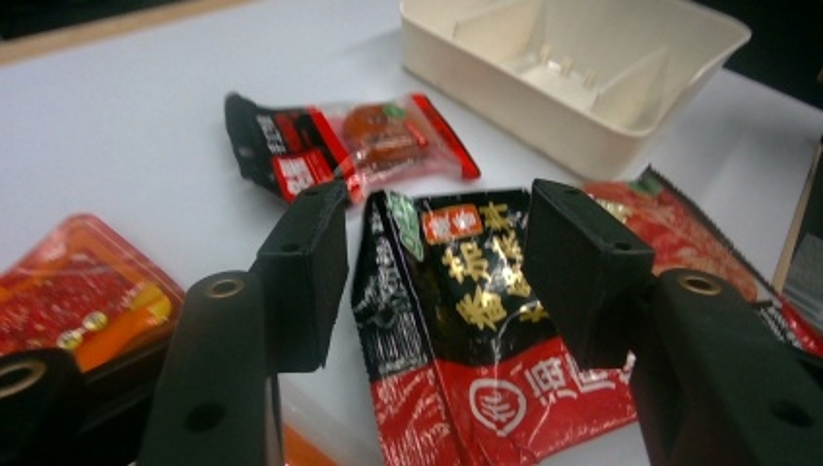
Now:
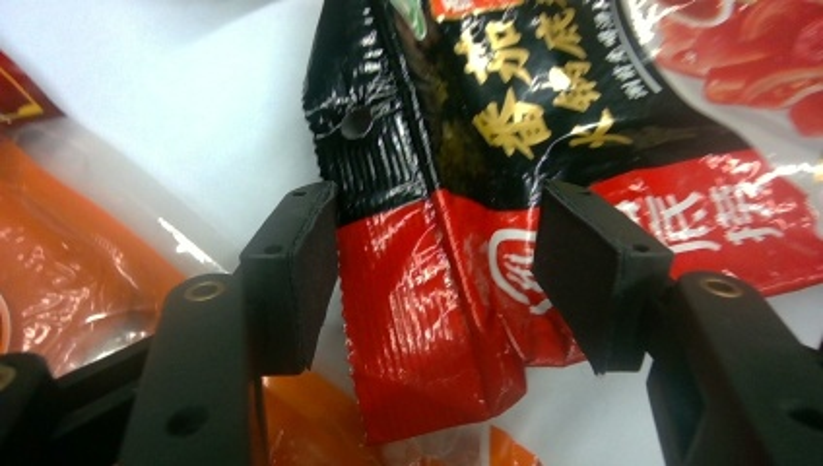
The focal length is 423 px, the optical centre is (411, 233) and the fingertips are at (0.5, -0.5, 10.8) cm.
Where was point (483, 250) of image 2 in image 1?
[465, 396]
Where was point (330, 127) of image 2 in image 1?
[367, 317]
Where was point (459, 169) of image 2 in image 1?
[447, 342]
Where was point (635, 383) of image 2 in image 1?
out of view
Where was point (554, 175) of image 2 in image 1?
[509, 341]
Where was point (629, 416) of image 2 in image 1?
out of view
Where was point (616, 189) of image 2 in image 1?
[547, 350]
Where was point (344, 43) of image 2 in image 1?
[374, 266]
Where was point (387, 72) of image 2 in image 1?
[399, 282]
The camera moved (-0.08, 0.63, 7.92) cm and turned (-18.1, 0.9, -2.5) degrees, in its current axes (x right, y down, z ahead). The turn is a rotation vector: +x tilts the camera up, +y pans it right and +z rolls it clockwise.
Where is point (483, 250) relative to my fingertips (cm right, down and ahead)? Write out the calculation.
In image 1: (465, 396)
Lens distortion: small
Without the rotation = (465, 396) rotated by (18.1, -0.9, 2.5) degrees = (451, 257)
Disparity in x = 451 - 483 = -32 px
Pixels from centre = 451 - 411 = 40 px
Depth = (focal length × move right - pixels from centre × move ahead) / disparity = (423 × (-0.08) - 40 × 7.92) / (-32) = (-33.84 - 316.8) / (-32) = -350.64 / (-32) = 11.0 cm
Right of the camera = (x - centre x) × depth / focal length = (483 - 411) × 11.0 / 423 = 1.9 cm
Down from the camera = (y - centre y) × depth / focal length = (250 - 233) × 11.0 / 423 = 0.4 cm
From the fingertips = (right, down, depth) - fingertips = (1.9, 0.4, 11.0) - (0.5, -0.5, 10.8) = (1.4, 0.9, 0.2) cm
Between the fingers? yes
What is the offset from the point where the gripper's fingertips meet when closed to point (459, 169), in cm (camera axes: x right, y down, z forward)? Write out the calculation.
In image 1: (447, 342)
Lens distortion: small
Without the rotation = (447, 342) rotated by (18.1, -0.9, 2.5) degrees = (438, 207)
Disparity in y = 207 - 169 = 38 px
Pixels from centre = 207 - 233 = -26 px
Depth = (focal length × move down - pixels from centre × move ahead) / disparity = (423 × 0.63 - (-26) × 7.92) / 38 = (266.49 - (-205.92)) / 38 = 472.41 / 38 = 12.4 cm
Right of the camera = (x - centre x) × depth / focal length = (459 - 411) × 12.4 / 423 = 1.4 cm
Down from the camera = (y - centre y) × depth / focal length = (169 - 233) × 12.4 / 423 = -1.9 cm
From the fingertips = (right, down, depth) - fingertips = (1.4, -1.9, 12.4) - (0.5, -0.5, 10.8) = (0.9, -1.4, 1.6) cm
Between the fingers? no
